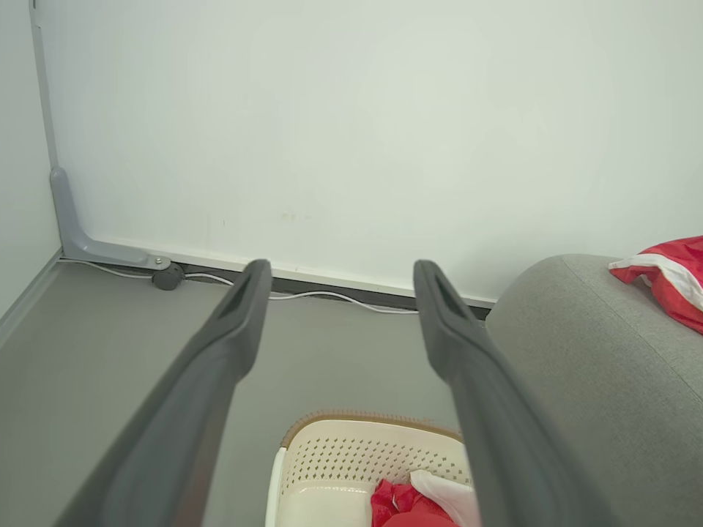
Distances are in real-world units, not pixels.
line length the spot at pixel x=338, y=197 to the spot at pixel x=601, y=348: 19.3 inches.
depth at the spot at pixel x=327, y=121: 24.1 inches.
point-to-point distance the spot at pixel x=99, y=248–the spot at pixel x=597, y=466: 34.9 inches.
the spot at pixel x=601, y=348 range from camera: 21.0 inches.
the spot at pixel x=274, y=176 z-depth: 25.9 inches.
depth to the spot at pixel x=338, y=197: 27.7 inches.
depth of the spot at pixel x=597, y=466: 19.9 inches.
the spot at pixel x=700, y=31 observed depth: 21.5 inches.
